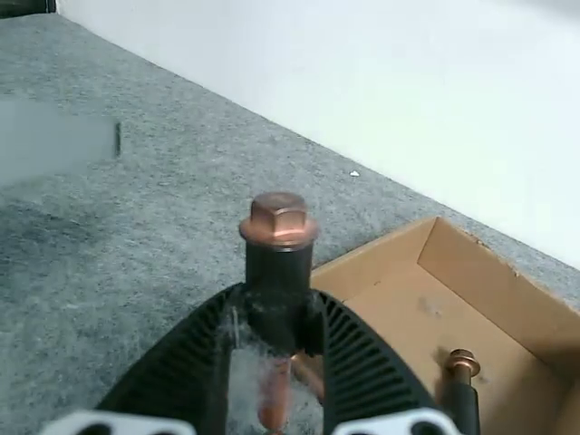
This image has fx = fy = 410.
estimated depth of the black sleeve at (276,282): 10.6 cm
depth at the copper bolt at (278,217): 10.2 cm
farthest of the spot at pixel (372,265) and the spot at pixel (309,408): the spot at pixel (372,265)
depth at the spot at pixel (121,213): 31.6 cm
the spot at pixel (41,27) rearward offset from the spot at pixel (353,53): 14.8 cm
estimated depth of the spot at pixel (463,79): 40.6 cm
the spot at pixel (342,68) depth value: 45.9 cm
